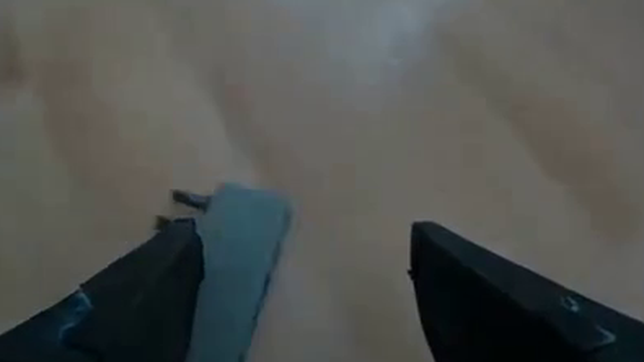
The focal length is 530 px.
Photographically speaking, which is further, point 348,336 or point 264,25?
point 264,25

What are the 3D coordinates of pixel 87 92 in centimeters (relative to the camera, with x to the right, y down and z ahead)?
(-6.0, -2.3, 12.8)

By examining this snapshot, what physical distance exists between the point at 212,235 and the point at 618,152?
0.446 ft

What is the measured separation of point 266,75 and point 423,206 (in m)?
0.056

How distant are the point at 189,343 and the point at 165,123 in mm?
57

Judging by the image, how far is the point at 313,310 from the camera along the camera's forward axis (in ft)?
0.386

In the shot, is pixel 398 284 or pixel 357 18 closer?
pixel 398 284

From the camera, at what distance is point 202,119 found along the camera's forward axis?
0.135m

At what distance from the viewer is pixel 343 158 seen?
0.469 ft

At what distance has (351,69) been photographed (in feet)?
0.534

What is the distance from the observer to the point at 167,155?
12.6cm

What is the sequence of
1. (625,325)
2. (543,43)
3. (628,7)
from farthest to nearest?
(628,7) → (543,43) → (625,325)

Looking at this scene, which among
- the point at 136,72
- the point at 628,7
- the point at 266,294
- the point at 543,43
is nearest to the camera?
the point at 266,294

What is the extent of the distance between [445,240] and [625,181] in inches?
4.09

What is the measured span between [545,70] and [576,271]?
0.078m

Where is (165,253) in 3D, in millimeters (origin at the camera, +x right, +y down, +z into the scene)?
(-25, 12, 84)

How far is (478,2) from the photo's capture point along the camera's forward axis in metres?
0.204

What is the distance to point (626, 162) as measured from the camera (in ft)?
0.586

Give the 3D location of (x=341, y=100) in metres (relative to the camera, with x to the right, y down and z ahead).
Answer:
(0.005, -0.024, 0.155)

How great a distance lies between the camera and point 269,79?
0.493ft

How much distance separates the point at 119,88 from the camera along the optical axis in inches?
5.20

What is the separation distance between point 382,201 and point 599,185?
7.2cm

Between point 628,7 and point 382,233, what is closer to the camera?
point 382,233
